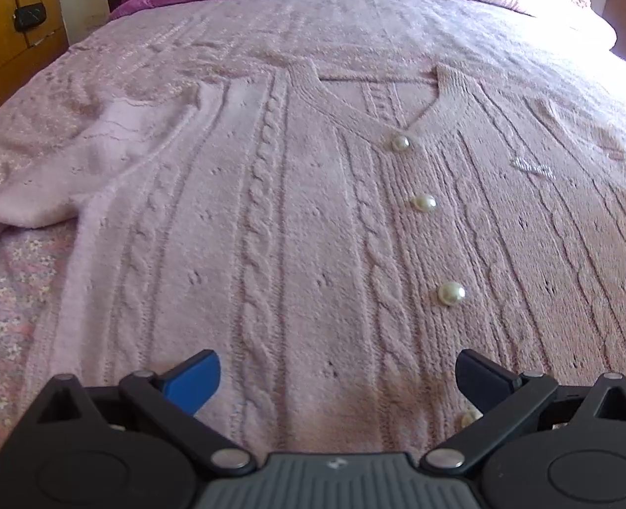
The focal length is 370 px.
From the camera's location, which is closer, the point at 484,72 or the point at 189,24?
the point at 484,72

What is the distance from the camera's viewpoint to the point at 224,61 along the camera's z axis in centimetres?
44.9

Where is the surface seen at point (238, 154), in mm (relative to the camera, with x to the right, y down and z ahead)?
(-57, -76, 269)

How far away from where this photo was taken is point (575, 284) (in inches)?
7.29

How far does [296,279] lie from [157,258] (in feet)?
0.272

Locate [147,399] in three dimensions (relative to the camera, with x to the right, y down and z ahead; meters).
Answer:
(-0.042, 0.036, 0.080)

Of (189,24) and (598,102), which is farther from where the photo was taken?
(189,24)

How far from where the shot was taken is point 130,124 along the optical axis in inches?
12.07

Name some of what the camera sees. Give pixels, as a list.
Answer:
- pink cable-knit cardigan [312, 216]

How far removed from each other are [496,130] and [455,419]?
257 millimetres

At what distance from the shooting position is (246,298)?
18.3cm

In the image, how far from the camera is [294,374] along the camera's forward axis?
0.157m

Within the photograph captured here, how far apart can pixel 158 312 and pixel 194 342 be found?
0.028 m

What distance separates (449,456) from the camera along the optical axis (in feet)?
0.190

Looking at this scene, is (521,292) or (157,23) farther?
(157,23)

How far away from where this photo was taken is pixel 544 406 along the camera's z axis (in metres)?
0.073

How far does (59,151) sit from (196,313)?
21.3 centimetres

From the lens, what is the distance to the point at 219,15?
28.48 inches
